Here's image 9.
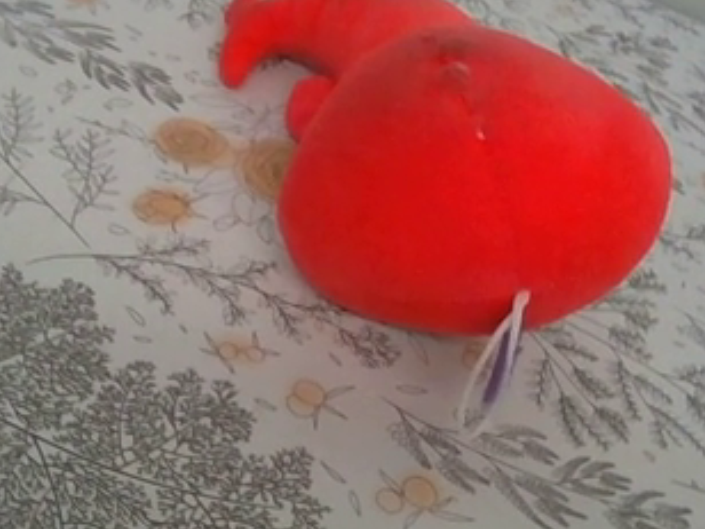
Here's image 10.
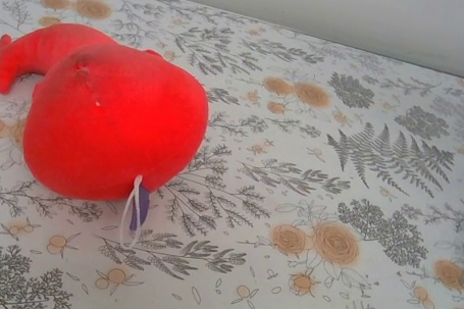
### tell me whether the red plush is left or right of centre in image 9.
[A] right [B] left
A

